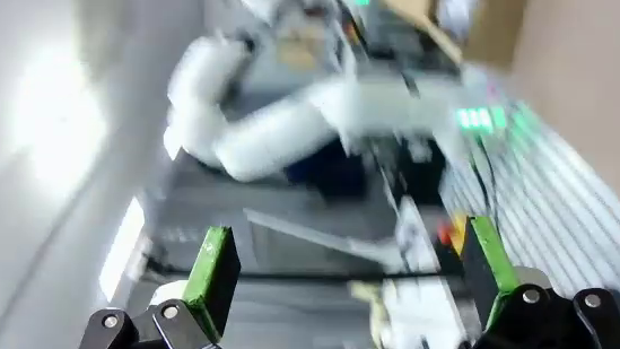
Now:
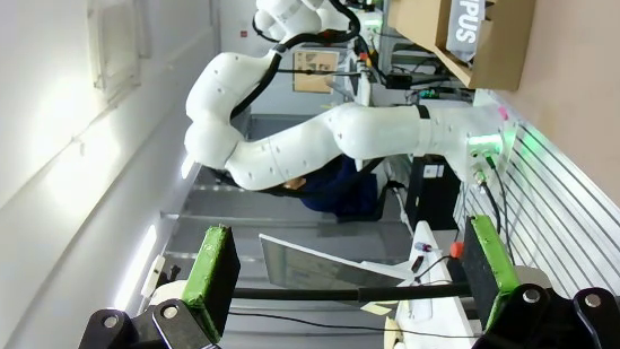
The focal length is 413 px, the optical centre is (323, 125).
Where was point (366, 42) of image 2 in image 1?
[352, 14]
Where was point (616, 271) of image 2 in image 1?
[607, 261]
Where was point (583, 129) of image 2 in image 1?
[581, 111]
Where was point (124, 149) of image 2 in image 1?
[109, 127]
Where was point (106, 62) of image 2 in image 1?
[89, 37]
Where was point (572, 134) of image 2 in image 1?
[568, 117]
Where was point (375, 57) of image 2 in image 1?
[361, 28]
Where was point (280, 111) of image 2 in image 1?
[263, 84]
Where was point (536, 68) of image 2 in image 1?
[531, 45]
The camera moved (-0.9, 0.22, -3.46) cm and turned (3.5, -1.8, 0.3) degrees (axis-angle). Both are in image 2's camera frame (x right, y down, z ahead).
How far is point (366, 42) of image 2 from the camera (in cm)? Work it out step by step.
In image 1: (352, 14)
Lens distortion: small
With the camera's turn undone = (352, 14) rotated by (-3.5, 1.8, -0.3) degrees = (364, 40)
Shift in x = 364 - 366 = -2 px, too small to triangulate
Depth ≈ 234.6 cm
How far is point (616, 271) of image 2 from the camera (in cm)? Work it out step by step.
In image 1: (607, 261)
Lens distortion: too large to triangulate
Depth ≈ 47.5 cm
